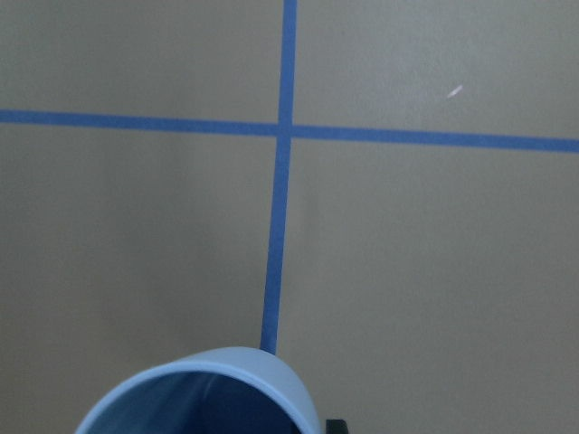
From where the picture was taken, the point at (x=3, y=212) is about 28.2 cm away.
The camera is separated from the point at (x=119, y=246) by 27.8 cm.
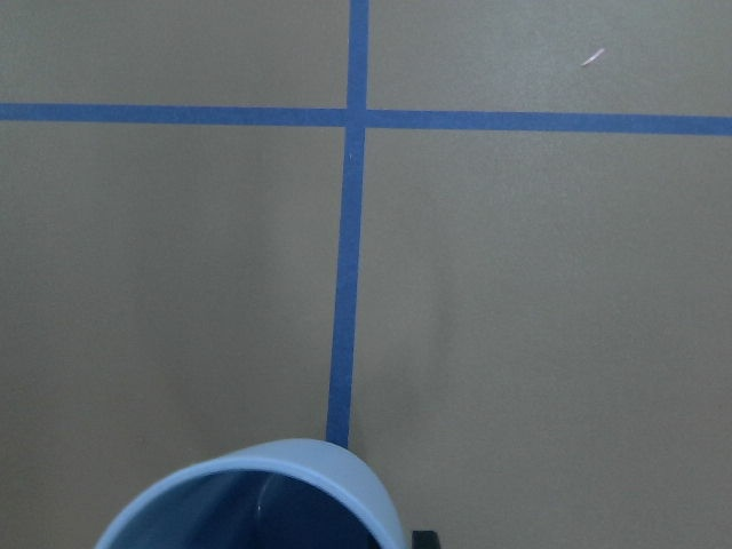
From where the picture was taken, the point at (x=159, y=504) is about 15.0 cm away.
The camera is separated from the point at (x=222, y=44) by 28.0 cm.
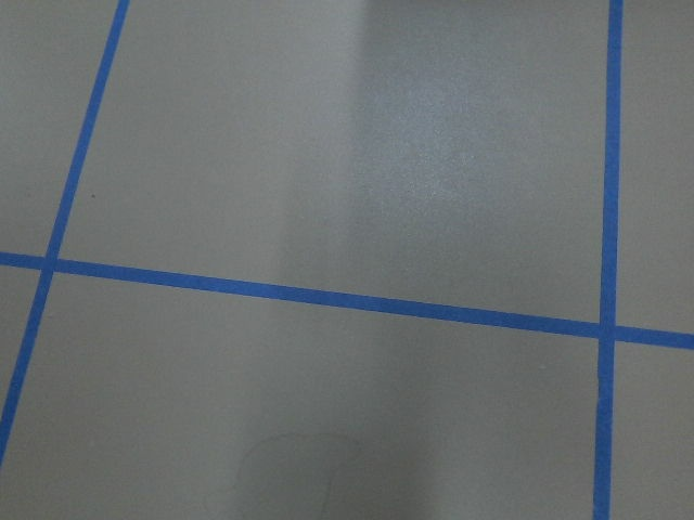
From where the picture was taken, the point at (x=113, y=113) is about 40.1 cm away.
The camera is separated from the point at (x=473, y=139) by 36.9 cm.
